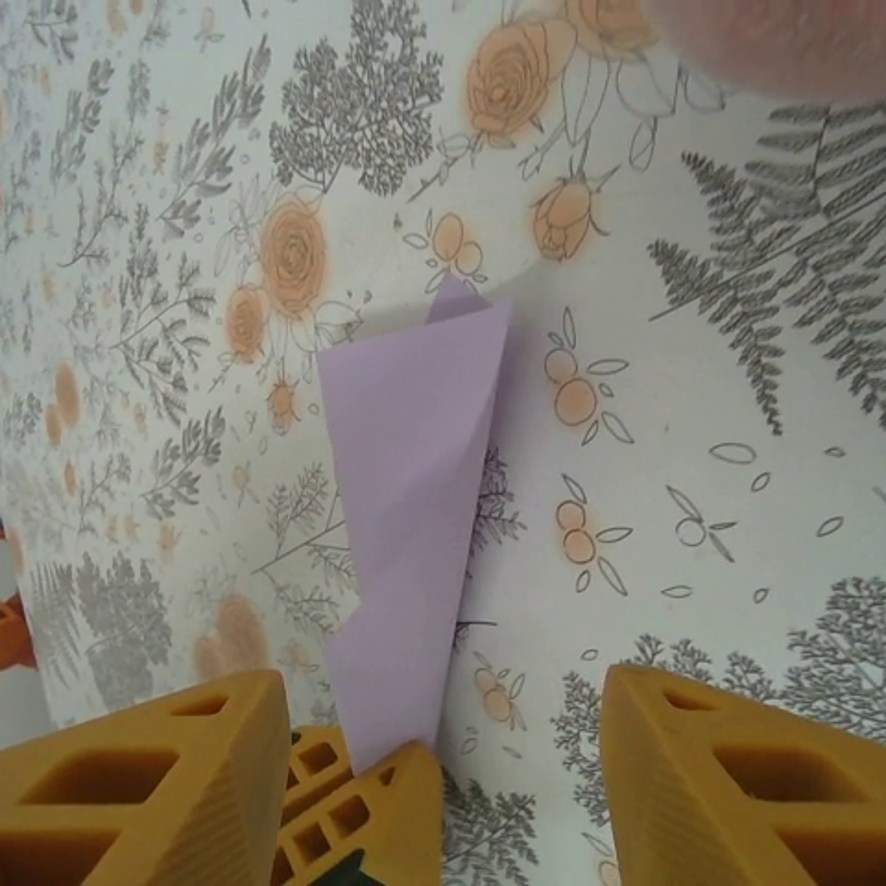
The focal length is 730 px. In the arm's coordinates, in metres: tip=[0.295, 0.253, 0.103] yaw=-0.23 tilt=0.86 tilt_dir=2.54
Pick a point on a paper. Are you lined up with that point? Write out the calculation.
Paper: pixel (408, 395)
Spot straight below the gripper: (755, 548)
Error right in the picture ≈ -0.093 m
Error up in the picture ≈ 0.026 m
Picture right, in the arm's axes = (cos(yaw), sin(yaw)) = (cos(-0.23), sin(-0.23)) = (0.974, -0.228)
Picture up, in the arm's axes = (-sin(yaw), cos(yaw)) = (0.228, 0.974)
Move = error right · picture right + error up · picture up = -0.093 · (0.974, -0.228) + 0.026 · (0.228, 0.974) = (-0.085, 0.047) m
Target = tip + move = (0.295, 0.253) + (-0.085, 0.047) = (0.210, 0.300) m
Distance to move = √((-0.085)² + 0.047²) = 0.097 m
Lined up (within 0.02 m)? 0.097 ≥ 0.02, so no
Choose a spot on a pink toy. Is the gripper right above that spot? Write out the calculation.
Pink toy: pixel (827, 50)
Spot straight below the gripper: (755, 548)
Error right in the picture ≈ 0.030 m
Error up in the picture ≈ 0.078 m
Picture right, in the arm's axes = (cos(yaw), sin(yaw)) = (cos(-0.23), sin(-0.23)) = (0.974, -0.228)
Picture up, in the arm's axes = (-sin(yaw), cos(yaw)) = (0.228, 0.974)
Move = error right · picture right + error up · picture up = 0.030 · (0.974, -0.228) + 0.078 · (0.228, 0.974) = (0.047, 0.069) m
Target = tip + move = (0.295, 0.253) + (0.047, 0.069) = (0.342, 0.322) m
Distance to move = √(0.047² + 0.069²) = 0.083 m
Lined up (within 0.02 m)? 0.083 ≥ 0.02, so no
